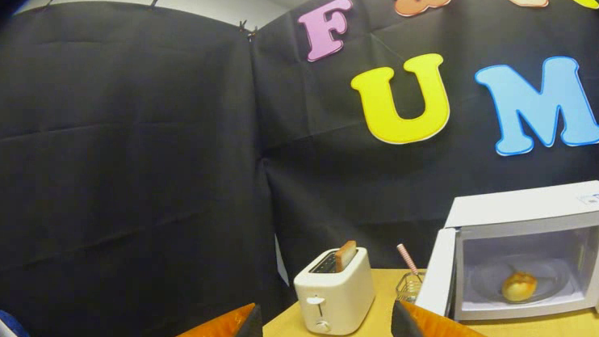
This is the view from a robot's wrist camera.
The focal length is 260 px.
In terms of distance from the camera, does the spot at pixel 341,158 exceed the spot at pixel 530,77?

Yes

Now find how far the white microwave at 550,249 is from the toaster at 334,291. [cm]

Roughly 53.2 cm in a straight line.

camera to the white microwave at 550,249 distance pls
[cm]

Maybe 38.0 cm.

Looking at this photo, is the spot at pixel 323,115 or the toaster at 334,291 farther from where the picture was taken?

That's the spot at pixel 323,115.

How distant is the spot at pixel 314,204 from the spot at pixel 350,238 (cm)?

Roughly 19.1 cm.

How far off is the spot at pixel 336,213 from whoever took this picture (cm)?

89.1 cm or so.

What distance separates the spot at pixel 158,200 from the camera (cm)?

71.0 cm or so.

